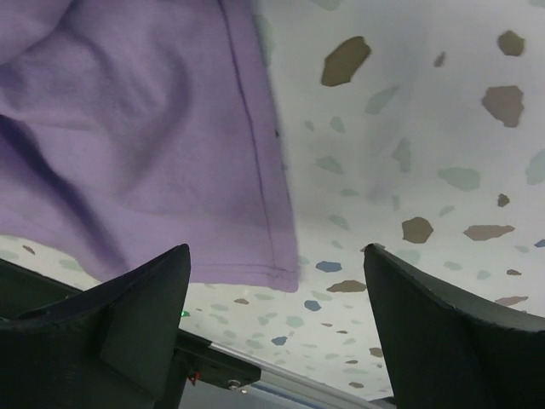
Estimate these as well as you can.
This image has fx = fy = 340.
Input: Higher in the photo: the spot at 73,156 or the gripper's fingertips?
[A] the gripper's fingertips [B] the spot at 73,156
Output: [B] the spot at 73,156
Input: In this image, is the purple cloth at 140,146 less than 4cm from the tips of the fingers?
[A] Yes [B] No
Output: [B] No
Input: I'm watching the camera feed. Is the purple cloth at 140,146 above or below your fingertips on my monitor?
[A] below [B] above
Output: [B] above
